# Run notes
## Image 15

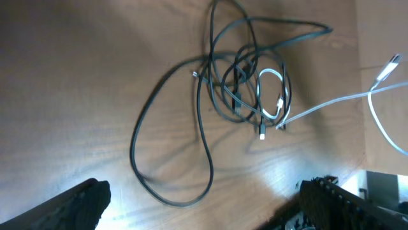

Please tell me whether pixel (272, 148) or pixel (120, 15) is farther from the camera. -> pixel (272, 148)
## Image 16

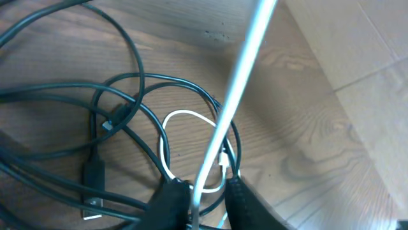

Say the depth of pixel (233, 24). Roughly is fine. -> 41 cm
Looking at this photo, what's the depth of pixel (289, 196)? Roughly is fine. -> 31 cm
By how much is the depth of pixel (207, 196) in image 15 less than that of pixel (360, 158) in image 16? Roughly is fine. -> 26 cm
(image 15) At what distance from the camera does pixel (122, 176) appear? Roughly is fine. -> 24 cm
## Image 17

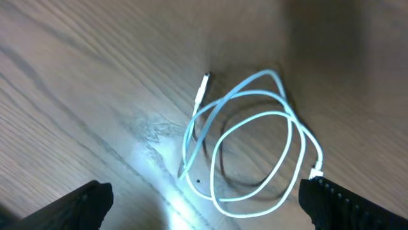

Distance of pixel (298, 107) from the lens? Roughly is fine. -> 19 cm
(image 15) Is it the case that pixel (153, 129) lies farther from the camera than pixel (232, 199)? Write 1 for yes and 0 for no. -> 0
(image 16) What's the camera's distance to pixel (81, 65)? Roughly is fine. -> 18 cm
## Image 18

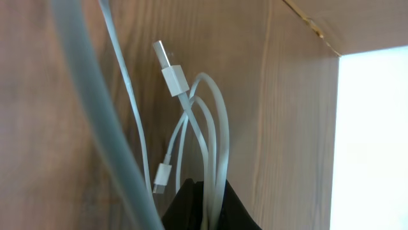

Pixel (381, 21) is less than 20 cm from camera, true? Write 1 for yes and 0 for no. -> 0
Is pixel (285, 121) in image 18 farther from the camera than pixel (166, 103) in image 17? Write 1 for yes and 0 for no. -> 1
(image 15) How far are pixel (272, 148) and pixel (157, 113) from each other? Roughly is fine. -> 27 cm
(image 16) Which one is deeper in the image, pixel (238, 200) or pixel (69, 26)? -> pixel (69, 26)
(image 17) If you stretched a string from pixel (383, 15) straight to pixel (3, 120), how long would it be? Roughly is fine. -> 38 cm
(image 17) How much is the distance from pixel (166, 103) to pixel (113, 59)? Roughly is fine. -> 7 cm
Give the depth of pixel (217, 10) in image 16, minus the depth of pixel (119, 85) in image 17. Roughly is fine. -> 19 cm
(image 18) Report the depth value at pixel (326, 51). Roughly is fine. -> 43 cm
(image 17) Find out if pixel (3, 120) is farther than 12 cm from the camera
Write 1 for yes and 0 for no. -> 1
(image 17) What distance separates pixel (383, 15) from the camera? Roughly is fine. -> 18 cm
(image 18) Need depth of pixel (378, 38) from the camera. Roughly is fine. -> 39 cm
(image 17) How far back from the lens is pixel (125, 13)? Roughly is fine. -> 19 cm
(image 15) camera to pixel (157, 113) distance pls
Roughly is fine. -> 27 cm
